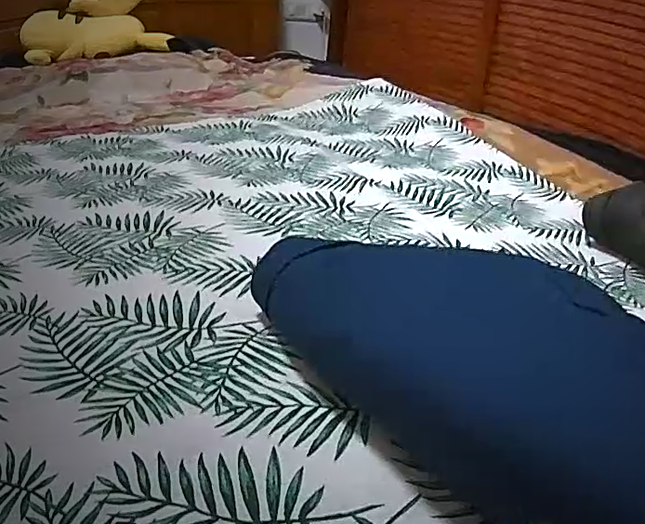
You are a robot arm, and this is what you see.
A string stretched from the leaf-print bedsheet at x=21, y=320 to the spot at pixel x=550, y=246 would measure 50.7 cm.
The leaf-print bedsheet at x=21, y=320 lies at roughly 38.9 cm from the camera.
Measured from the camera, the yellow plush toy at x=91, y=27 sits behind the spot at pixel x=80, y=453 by 118.5 cm.
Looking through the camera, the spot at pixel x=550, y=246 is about 58.0 cm away.
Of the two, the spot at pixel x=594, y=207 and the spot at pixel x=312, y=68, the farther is the spot at pixel x=312, y=68.
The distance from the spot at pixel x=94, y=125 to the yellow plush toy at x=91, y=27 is 64.8 cm.
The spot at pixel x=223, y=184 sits 68.0 cm from the camera.
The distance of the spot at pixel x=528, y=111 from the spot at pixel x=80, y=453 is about 105.2 cm.
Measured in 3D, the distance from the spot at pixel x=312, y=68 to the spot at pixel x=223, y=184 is 94.9 cm.
